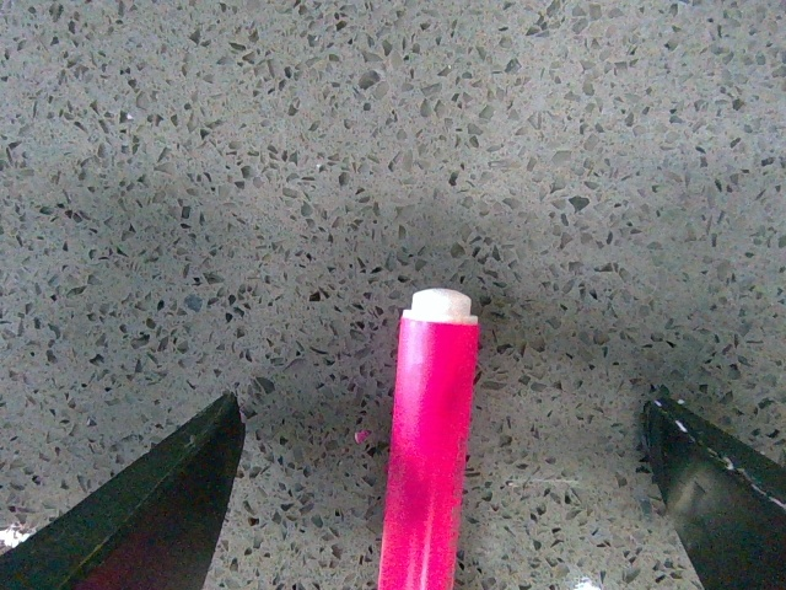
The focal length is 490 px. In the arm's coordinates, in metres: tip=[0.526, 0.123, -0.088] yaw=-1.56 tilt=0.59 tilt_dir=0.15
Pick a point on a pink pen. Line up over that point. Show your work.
Pink pen: pixel (437, 338)
Where the gripper would land: (432, 410)
Offset right in the picture ≈ 0.000 m
Offset up in the picture ≈ 0.015 m
Picture right, in the arm's axes = (cos(yaw), sin(yaw)) = (cos(-1.56), sin(-1.56)) = (0.011, -1.000)
Picture up, in the arm's axes = (-sin(yaw), cos(yaw)) = (1.000, 0.011)
Move = offset right * picture right + offset up * picture up = 0.000 * (0.011, -1.000) + 0.015 * (1.000, 0.011) = (0.015, 0.000) m
Goal = tip + move = (0.526, 0.123) + (0.015, 0.000) = (0.541, 0.123) m
Length of the move = sqrt(0.015^2 + 0.000^2) = 0.015 m
Lined up already (within 0.02 m)? 0.015 < 0.02, so yes
